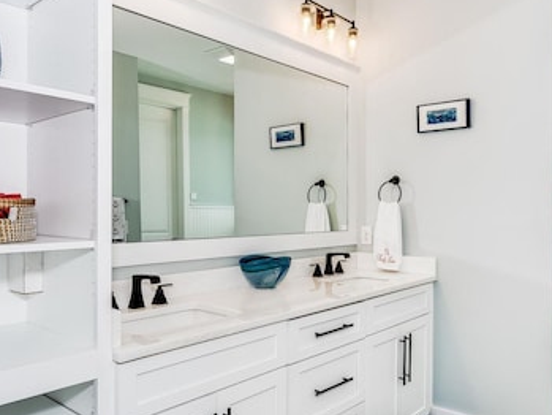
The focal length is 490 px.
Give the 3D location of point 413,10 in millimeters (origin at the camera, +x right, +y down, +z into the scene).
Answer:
(793, -1126, 2786)

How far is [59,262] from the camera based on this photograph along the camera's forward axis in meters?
1.47

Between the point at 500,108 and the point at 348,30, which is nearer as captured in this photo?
the point at 500,108

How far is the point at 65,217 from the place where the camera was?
1457 mm

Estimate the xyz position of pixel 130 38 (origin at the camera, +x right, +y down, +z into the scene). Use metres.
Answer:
(-0.55, -0.65, 1.97)

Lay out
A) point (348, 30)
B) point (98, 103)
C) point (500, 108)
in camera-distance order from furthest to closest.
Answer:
point (348, 30)
point (500, 108)
point (98, 103)

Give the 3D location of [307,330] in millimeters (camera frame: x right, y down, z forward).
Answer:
(124, 464, 1858)

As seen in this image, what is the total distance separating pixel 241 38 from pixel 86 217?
1.32m

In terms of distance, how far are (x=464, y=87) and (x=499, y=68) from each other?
19 cm

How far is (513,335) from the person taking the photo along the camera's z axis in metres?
2.42

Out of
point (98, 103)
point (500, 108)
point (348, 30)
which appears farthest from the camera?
point (348, 30)

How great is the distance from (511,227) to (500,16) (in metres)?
1.07

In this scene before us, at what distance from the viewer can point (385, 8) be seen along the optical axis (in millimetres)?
2919

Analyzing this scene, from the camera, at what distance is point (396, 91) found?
2853 mm

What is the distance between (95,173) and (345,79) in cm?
193

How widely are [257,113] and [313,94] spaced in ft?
1.49

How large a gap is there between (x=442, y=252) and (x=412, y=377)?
2.27 ft

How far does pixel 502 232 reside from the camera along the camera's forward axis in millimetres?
2445

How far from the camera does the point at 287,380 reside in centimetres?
178

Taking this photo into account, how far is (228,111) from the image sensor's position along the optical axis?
7.62 ft

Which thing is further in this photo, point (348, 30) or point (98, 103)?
point (348, 30)

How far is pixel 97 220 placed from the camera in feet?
4.38
